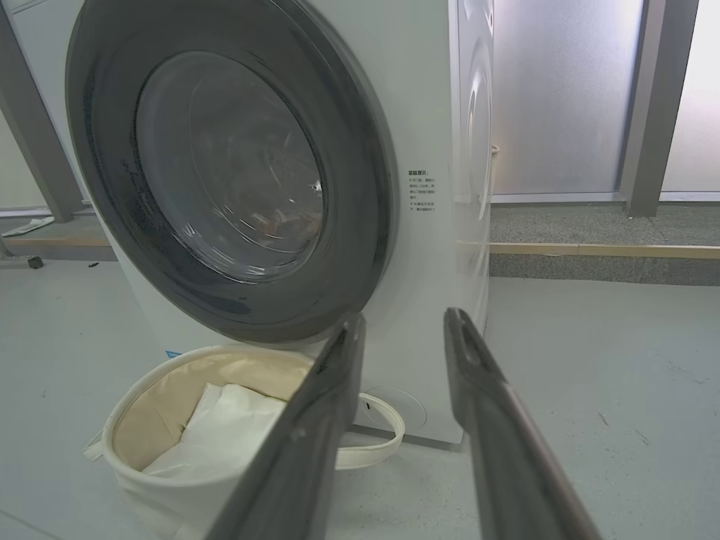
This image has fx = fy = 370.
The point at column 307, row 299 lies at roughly 21.0 inches from the camera.
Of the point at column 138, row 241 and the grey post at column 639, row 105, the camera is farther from the grey post at column 639, row 105.
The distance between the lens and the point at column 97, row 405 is 36.3 inches.
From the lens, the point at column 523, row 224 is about 46.4 inches away.
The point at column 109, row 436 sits 20.3 inches from the camera.
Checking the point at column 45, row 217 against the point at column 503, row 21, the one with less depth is the point at column 503, row 21.
